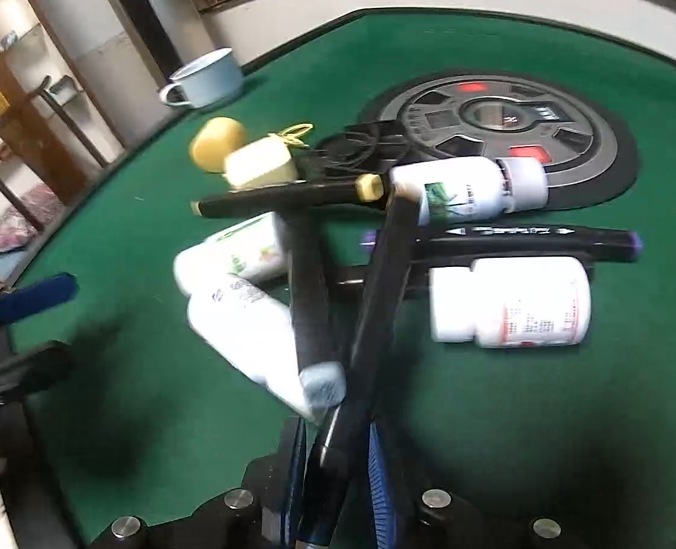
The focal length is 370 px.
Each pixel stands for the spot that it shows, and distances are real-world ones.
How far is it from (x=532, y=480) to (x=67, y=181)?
1.564m

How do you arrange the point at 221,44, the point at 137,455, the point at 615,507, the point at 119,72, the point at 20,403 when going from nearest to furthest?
the point at 615,507 → the point at 137,455 → the point at 20,403 → the point at 119,72 → the point at 221,44

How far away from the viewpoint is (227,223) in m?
0.249

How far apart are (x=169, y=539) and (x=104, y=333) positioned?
20.2cm

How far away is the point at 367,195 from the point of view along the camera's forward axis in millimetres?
181

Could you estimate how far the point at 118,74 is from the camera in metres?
1.481

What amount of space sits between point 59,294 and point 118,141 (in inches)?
71.33

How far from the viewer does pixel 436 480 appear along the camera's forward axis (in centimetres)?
11.7

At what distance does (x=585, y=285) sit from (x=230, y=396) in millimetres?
158

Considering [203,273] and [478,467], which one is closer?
[478,467]

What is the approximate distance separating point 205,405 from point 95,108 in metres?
1.849

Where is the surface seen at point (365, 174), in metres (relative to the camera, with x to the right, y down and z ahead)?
(0.014, -0.050, 0.182)

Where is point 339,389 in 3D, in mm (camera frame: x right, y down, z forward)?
(0, 34, 107)

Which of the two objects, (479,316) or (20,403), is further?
(20,403)

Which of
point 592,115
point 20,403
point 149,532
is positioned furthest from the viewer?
point 592,115

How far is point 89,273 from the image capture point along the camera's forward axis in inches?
10.71

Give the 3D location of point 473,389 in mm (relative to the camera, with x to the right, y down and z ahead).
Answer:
(54, 44, 135)

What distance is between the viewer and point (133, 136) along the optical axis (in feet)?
5.439

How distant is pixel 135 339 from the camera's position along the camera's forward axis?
0.203 metres

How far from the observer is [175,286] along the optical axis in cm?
22.1

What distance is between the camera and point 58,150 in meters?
1.097

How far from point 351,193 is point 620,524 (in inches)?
7.53

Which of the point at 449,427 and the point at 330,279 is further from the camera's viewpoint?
the point at 330,279
